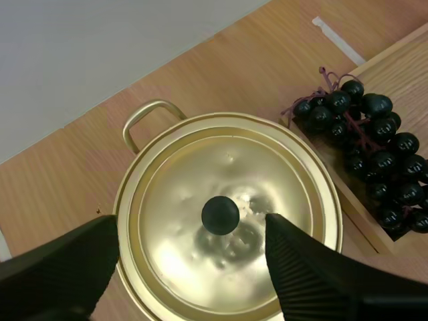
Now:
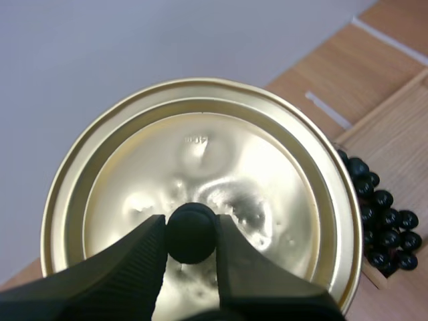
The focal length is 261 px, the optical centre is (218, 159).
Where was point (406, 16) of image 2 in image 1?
out of view
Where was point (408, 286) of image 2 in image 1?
[415, 251]
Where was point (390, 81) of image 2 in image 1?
[418, 12]
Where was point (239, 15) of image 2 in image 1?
out of view
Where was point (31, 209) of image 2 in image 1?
out of view
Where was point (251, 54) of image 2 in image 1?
out of view
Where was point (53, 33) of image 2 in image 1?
out of view
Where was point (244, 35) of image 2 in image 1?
out of view
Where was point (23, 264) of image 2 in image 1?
out of view
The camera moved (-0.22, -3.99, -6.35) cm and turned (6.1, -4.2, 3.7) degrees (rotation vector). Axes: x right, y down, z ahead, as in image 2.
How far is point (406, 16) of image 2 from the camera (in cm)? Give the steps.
Match in image 1: out of view, so can't triangulate
Depth by eye ≈ 37.6 cm
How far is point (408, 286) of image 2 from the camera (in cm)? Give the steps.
Match in image 1: (415, 251)
Lens distortion: small
Corrected for the turn = (415, 251) rotated by (-6.1, 4.2, -3.7) degrees = (464, 275)
Parallax in x = 464 − 408 = 56 px
Pixels from centre = 464 − 218 = 246 px
Depth = (focal length × move right − pixels from centre × move ahead) ÷ parallax = (261 × (-0.22) − 246 × (-6.35)) ÷ 56 = (-57.42 − (-1562.1)) ÷ 56 = 1504.68 ÷ 56 = 26.9 cm
